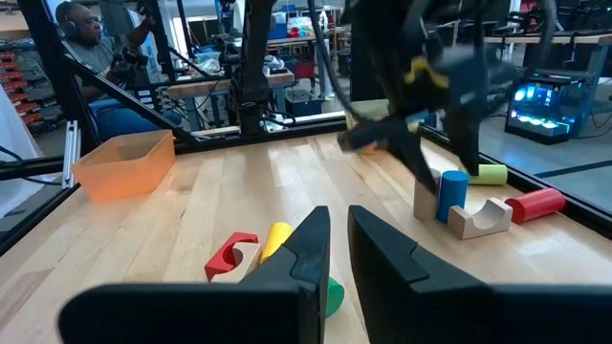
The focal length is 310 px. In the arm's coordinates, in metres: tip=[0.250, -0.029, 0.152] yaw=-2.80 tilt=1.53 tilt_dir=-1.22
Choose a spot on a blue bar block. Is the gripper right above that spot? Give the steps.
Blue bar block: at (453, 181)
Spot straight below the gripper: below the image
Offset right in the image: about 0.152 m
Offset up in the image: about 0.237 m
Image right, in the arm's axes = (cos(yaw), sin(yaw)) = (cos(-2.80), sin(-2.80)) = (-0.942, -0.335)
Image up, in the arm's axes = (-sin(yaw), cos(yaw)) = (0.335, -0.942)
Move = offset right * image right + offset up * image up = 0.152 * (-0.942, -0.335) + 0.237 * (0.335, -0.942) = (-0.064, -0.274) m
Goal = tip + move = (0.250, -0.029) + (-0.064, -0.274) = (0.186, -0.303) m
Distance to move = sqrt((-0.064)^2 + (-0.274)^2) = 0.281 m
Lined up (within 0.02 m)? 0.281 >= 0.02, so no
